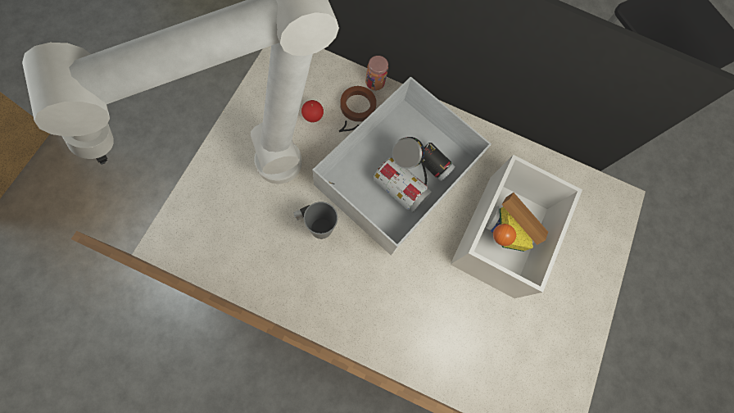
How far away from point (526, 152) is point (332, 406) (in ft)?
3.925

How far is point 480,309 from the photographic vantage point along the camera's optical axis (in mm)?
1204

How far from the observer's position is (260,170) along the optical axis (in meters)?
1.229

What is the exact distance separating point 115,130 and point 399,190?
147.5 centimetres

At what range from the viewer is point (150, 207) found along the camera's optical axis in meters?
1.884

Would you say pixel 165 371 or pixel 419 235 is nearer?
pixel 419 235

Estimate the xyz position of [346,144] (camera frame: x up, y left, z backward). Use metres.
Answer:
(0.172, 0.058, -1.217)

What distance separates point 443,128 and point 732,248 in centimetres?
171.4

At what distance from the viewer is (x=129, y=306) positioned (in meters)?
1.761

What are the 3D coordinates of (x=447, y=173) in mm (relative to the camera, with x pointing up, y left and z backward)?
(94, -230, -1249)

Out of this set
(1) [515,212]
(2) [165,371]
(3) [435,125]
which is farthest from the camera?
(2) [165,371]

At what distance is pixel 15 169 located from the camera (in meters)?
1.848

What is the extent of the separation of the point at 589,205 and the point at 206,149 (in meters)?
1.147

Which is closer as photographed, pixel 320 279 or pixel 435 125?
pixel 320 279

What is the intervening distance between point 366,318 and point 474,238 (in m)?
0.357

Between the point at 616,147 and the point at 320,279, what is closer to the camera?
the point at 320,279

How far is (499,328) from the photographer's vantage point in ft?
3.914

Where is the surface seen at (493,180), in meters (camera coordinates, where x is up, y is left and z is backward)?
(0.073, -0.359, -1.244)

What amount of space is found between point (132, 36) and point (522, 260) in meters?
2.045

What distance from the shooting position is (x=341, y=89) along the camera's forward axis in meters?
1.364

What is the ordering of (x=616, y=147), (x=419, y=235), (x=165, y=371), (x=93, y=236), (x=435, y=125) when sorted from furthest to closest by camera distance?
(x=93, y=236) → (x=165, y=371) → (x=616, y=147) → (x=435, y=125) → (x=419, y=235)

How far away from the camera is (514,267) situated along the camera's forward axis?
1.243 meters

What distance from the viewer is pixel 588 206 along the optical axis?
132.1 centimetres
